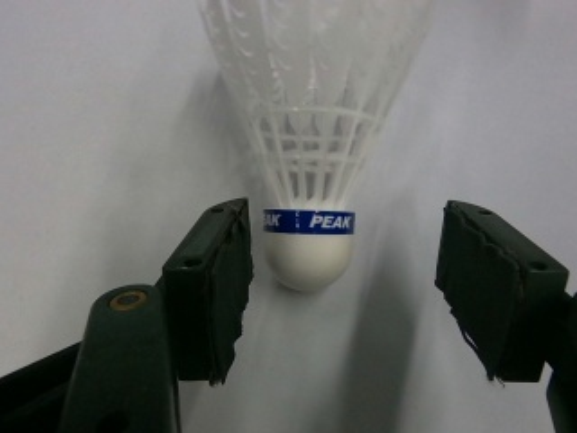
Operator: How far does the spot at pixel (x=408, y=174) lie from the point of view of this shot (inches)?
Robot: roughly 5 in
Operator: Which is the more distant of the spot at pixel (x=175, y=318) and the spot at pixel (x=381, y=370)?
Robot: the spot at pixel (x=381, y=370)
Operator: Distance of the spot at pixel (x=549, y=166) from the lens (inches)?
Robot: roughly 5 in
